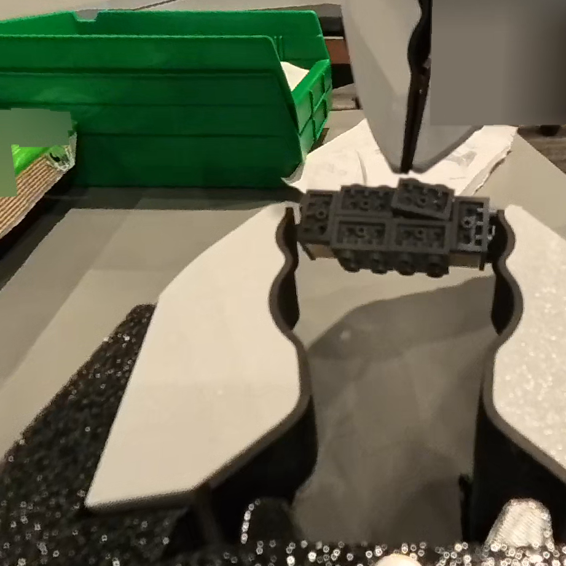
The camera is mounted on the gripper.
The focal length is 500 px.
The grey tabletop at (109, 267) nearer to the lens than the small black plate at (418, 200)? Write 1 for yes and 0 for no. 0
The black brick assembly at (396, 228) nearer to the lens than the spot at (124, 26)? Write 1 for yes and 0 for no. 1
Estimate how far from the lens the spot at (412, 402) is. About 22.7 cm from the camera.
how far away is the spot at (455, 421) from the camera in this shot 21.4 cm, roughly.
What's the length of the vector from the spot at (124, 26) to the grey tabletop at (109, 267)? My estimate is 35.8 cm.
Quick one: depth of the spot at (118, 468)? Looks like 7.3 cm.
